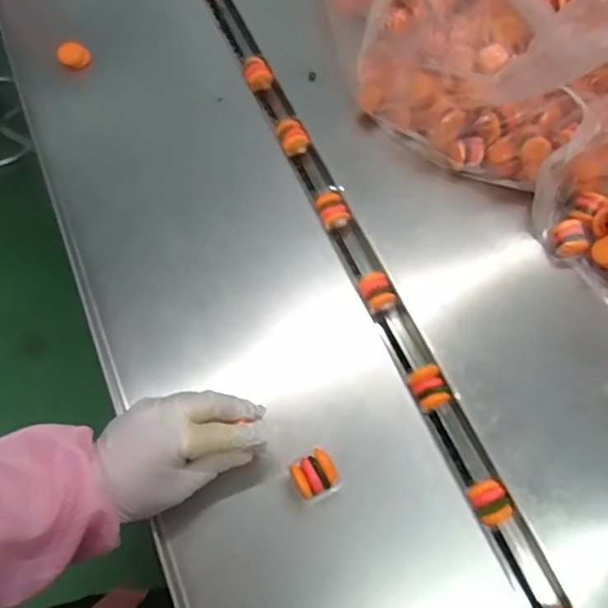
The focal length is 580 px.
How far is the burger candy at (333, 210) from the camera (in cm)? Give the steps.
Edge pixels: (323, 191), (340, 228)
True span ≈ 4.0 cm
Span in the image = √((340 − 323)² + (228 − 191)²) = 41 px
Distance = focal length × true span / span in the image = 580 × 4.0 / 41 = 56.6 cm
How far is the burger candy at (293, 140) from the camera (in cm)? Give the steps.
Edge pixels: (283, 118), (301, 154)
True span ≈ 4.2 cm
Span in the image = √((301 − 283)² + (154 − 118)²) = 40 px
Distance = focal length × true span / span in the image = 580 × 4.2 / 40 = 60.9 cm
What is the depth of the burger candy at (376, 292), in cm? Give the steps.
Edge pixels: (366, 273), (386, 310)
True span ≈ 3.9 cm
Span in the image = √((386 − 366)² + (310 − 273)²) = 42 px
Distance = focal length × true span / span in the image = 580 × 3.9 / 42 = 53.9 cm
